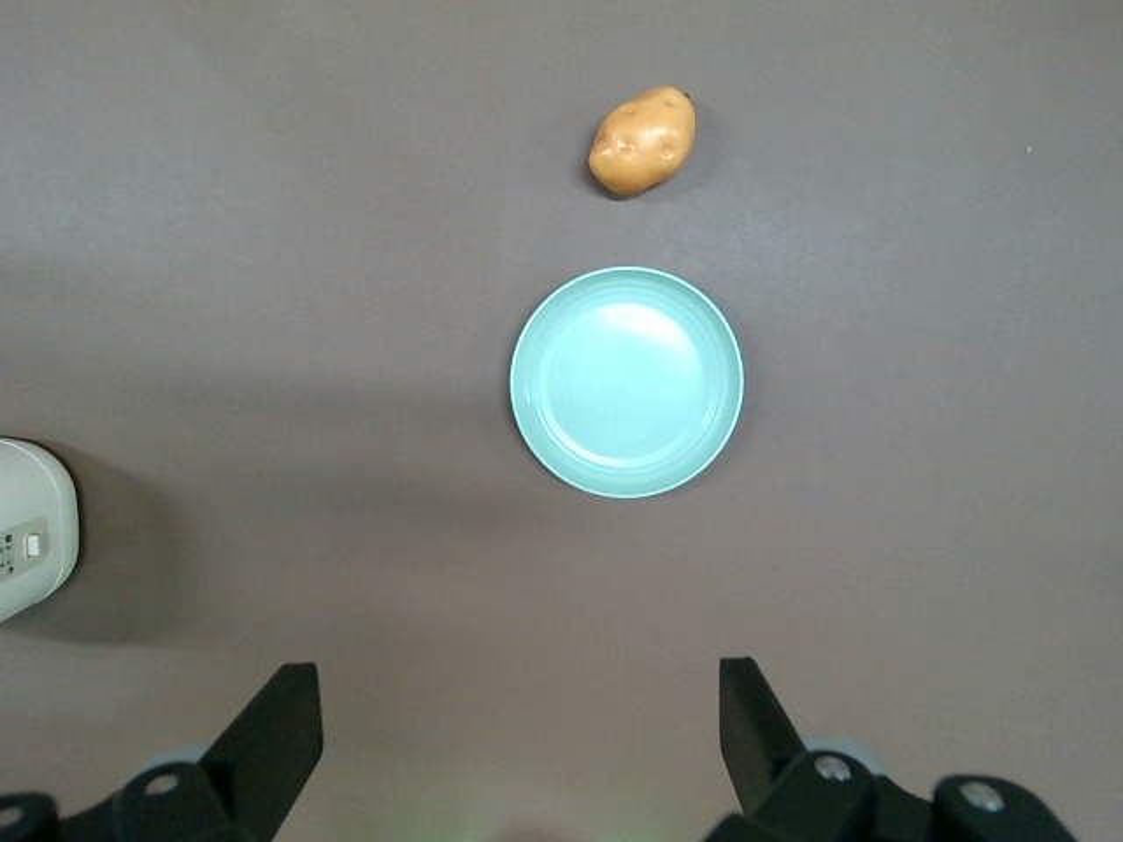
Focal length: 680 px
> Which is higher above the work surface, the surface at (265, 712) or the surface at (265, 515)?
the surface at (265, 712)
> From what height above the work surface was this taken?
584 mm
